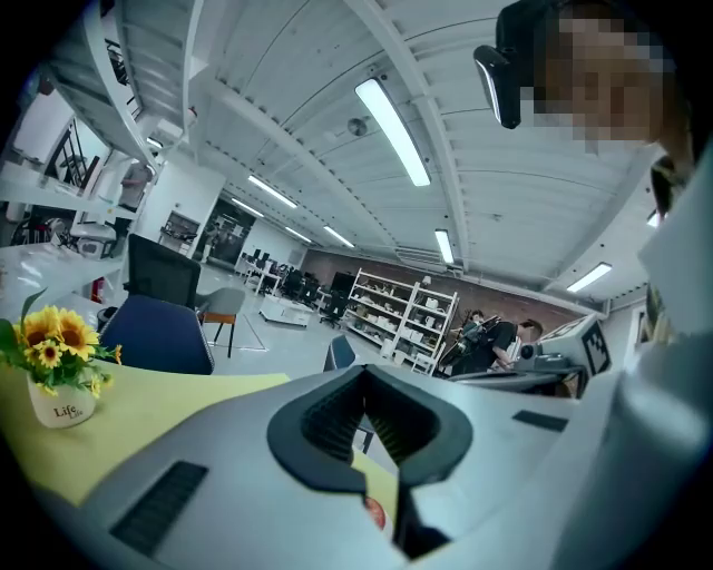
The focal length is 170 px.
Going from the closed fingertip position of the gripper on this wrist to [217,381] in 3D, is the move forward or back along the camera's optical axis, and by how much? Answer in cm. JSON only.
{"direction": "forward", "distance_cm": 23.3}

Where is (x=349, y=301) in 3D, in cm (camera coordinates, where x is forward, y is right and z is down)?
(476.1, -27.9, 51.5)

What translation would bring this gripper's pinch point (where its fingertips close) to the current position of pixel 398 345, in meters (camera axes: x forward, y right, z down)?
(3.855, 0.964, 1.501)

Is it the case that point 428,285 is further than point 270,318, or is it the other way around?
point 428,285

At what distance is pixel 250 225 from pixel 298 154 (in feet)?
11.733

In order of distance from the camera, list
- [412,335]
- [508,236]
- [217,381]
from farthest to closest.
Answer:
[412,335], [508,236], [217,381]

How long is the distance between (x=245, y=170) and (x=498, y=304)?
6852mm

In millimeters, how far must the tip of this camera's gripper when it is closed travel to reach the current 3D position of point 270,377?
544

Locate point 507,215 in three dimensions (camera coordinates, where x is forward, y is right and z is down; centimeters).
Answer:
(183.4, 211.0, -96.7)

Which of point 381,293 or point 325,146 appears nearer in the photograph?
point 325,146

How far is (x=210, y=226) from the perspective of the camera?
3988mm

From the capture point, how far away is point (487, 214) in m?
2.034

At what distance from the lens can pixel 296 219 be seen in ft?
15.896

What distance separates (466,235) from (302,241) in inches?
170.32

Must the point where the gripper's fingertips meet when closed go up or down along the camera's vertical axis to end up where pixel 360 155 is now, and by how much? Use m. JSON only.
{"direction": "up", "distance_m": 1.844}

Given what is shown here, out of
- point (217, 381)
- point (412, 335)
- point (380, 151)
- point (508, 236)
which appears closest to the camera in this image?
point (217, 381)

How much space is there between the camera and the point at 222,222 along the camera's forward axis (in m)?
4.156

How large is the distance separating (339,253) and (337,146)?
10.531 ft

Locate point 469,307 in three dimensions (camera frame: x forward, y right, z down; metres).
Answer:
(3.633, 2.681, 0.601)

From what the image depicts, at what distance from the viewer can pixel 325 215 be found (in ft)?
14.460

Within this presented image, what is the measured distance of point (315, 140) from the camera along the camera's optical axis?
1950 millimetres

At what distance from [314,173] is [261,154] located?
4.227ft

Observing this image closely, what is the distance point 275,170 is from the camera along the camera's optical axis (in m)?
2.709

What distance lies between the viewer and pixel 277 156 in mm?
2475

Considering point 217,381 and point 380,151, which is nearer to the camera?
point 217,381

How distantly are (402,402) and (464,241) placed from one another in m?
3.312

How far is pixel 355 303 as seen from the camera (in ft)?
15.720
